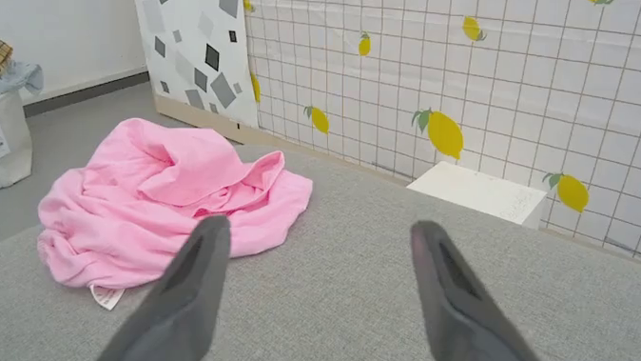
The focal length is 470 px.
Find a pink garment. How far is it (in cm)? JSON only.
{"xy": [165, 176], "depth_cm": 39.2}
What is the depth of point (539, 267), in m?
0.356
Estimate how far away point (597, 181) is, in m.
0.800
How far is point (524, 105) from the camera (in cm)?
83.3
